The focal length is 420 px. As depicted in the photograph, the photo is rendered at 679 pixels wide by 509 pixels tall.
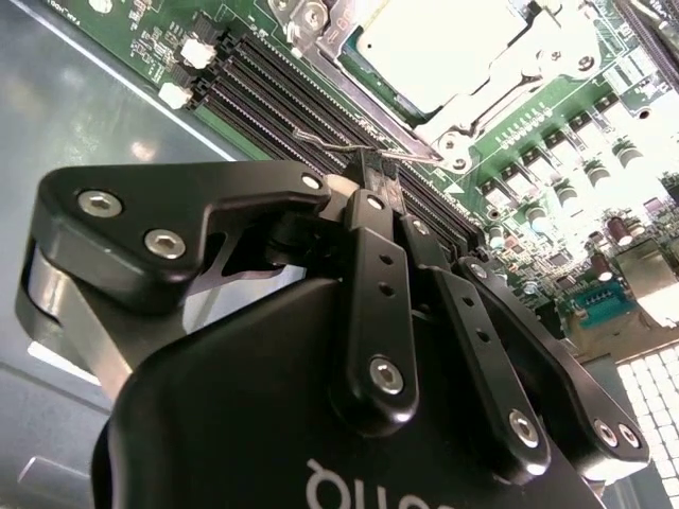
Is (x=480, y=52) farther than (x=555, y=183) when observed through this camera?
No

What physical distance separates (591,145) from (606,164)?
0.018 metres

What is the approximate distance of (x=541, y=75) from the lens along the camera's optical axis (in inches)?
5.81

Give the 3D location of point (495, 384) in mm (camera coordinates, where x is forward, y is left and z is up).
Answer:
(80, -30, -25)

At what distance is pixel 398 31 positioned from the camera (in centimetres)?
14.3

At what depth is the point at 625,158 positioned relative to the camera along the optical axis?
16.4 cm

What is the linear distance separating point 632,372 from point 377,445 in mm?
182

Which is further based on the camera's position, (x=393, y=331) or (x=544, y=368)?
(x=544, y=368)

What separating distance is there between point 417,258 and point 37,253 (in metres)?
0.086

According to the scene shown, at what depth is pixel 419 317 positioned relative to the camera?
0.101 metres

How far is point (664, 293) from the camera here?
0.175 m

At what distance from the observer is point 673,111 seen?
0.155 metres

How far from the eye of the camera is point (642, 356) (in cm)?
19.2

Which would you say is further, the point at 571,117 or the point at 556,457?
the point at 571,117

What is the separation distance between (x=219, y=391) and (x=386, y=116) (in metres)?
0.138

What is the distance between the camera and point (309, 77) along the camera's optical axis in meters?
0.165

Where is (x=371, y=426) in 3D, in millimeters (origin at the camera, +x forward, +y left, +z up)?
(66, -5, -27)

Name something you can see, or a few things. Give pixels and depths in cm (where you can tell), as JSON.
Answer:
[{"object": "cpu", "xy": [440, 48], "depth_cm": 14.5}, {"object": "thin wire lever", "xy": [345, 147]}]
